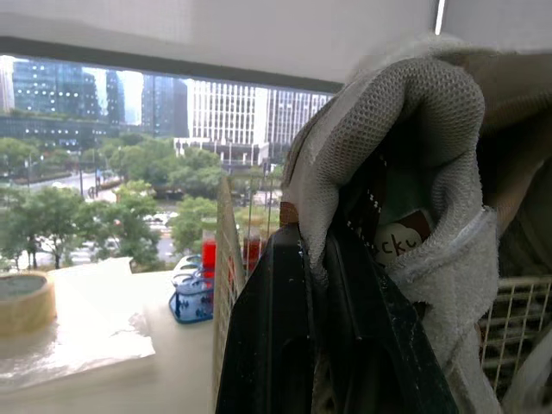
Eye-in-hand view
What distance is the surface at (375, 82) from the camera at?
About 6.8 centimeters

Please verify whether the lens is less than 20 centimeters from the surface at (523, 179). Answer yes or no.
Yes

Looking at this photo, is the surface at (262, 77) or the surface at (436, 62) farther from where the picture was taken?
The surface at (262, 77)

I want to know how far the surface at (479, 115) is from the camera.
About 7.0 centimeters

